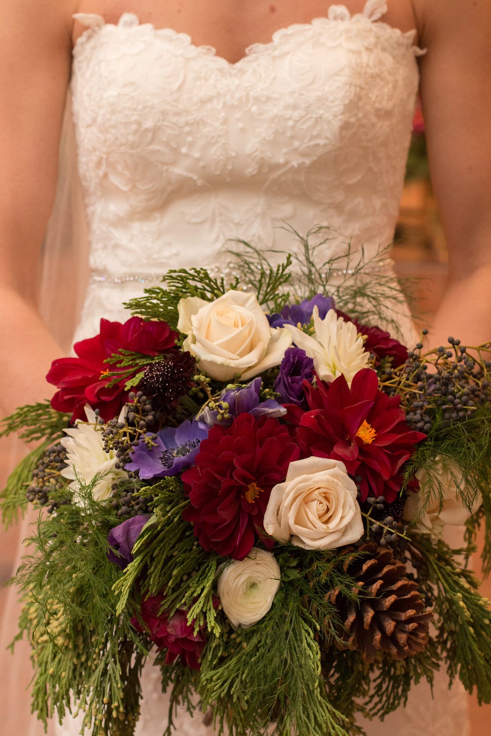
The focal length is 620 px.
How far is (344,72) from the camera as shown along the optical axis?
996 mm

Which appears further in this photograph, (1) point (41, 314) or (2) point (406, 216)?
(2) point (406, 216)

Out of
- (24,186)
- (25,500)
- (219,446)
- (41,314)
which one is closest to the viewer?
(219,446)

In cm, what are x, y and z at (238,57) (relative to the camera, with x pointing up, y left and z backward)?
(52, 1, -104)

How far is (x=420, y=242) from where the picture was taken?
3.78 meters

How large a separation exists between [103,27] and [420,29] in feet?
1.82

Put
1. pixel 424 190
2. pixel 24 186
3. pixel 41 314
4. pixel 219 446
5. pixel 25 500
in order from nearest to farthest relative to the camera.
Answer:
pixel 219 446 → pixel 25 500 → pixel 24 186 → pixel 41 314 → pixel 424 190

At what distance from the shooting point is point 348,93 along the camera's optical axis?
99 cm

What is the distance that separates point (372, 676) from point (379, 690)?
0.94ft

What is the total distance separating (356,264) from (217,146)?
31 cm

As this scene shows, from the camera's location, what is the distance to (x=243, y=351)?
61 cm

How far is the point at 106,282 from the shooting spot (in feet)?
3.63

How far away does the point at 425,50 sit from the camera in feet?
3.58

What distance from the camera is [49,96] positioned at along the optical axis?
3.35 ft

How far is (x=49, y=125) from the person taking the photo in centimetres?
102

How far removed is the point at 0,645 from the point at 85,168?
0.87 meters

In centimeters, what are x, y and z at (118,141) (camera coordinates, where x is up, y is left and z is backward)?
(37, 21, -102)

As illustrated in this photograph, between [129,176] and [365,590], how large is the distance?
2.54 ft

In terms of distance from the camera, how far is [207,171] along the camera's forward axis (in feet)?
3.36

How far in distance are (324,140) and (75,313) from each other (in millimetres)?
598

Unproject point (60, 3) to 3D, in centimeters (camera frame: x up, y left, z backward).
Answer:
(60, 30, -102)

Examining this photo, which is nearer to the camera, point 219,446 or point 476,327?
point 219,446

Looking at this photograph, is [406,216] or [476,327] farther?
[406,216]
